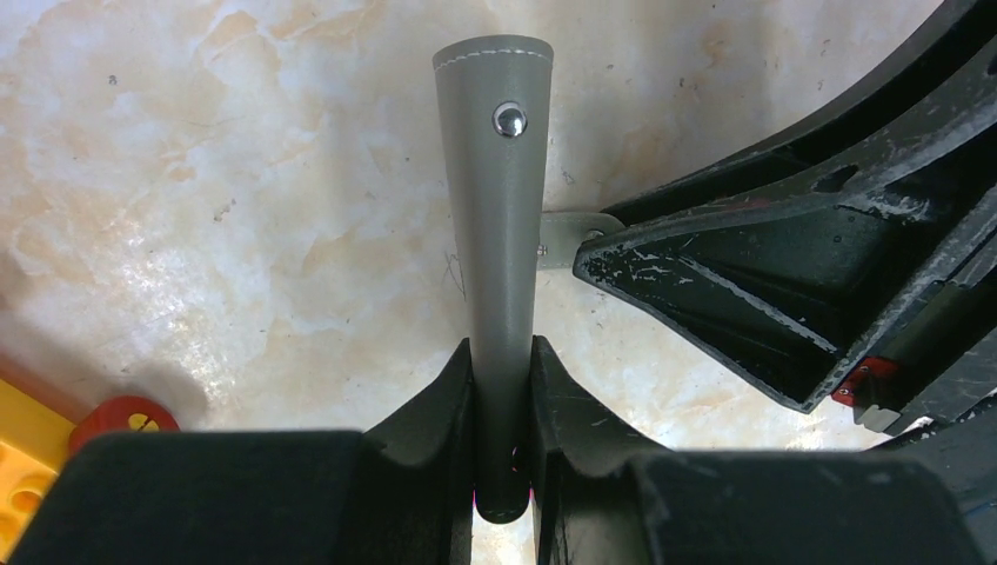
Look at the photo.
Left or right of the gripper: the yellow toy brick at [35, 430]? left
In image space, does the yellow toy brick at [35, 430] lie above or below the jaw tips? below
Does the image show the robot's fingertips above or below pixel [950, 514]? above
